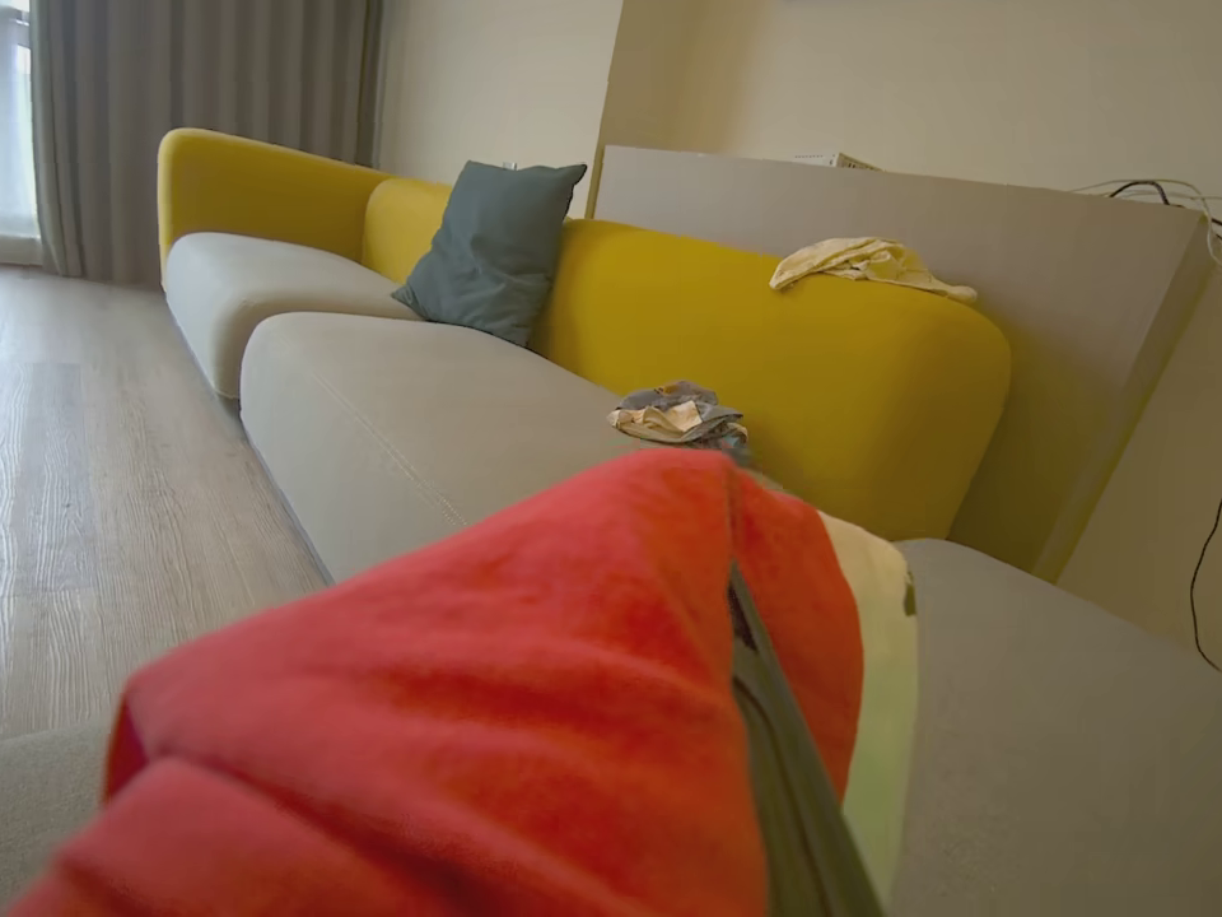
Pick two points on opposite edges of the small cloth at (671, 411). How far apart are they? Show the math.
Real size ≈ 18.7 cm
Endpoints: (623, 399), (747, 431)
Apparent size = √((747 − 623)² + (431 − 399)²) = 128 px
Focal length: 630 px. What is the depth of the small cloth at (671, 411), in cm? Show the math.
Depth = focal length × real size ÷ apparent size = 630 × 18.7 ÷ 128 = 92.0 cm
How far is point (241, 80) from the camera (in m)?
2.534
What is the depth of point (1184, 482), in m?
1.063
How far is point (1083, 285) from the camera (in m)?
0.960
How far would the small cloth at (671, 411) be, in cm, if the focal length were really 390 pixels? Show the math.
Depth = focal length × real size ÷ apparent size = 390 × 18.7 ÷ 128 = 57.0 cm
